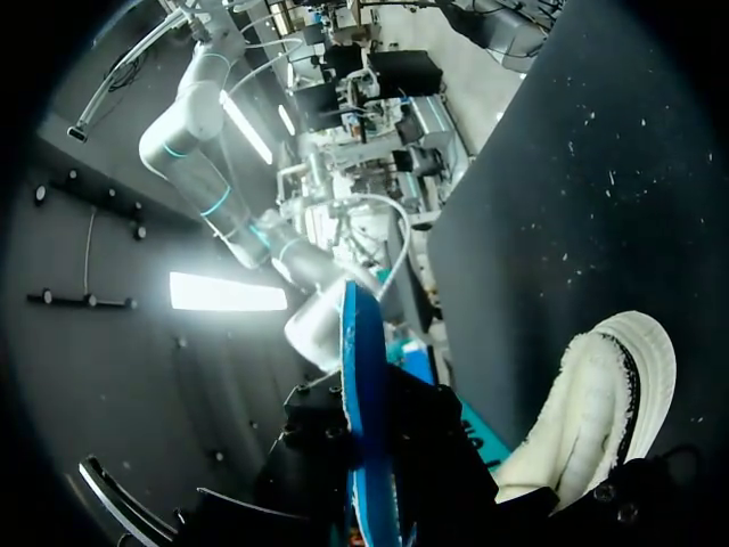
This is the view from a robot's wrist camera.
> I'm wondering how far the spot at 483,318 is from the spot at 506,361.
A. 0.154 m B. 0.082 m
B
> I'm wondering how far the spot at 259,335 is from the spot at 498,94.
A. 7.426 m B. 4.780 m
B
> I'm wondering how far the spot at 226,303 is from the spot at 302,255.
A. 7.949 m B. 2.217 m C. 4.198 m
B
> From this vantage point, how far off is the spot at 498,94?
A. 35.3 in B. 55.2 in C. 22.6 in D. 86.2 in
A
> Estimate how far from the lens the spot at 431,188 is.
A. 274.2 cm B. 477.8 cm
A
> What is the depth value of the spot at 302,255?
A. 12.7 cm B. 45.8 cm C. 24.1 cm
B
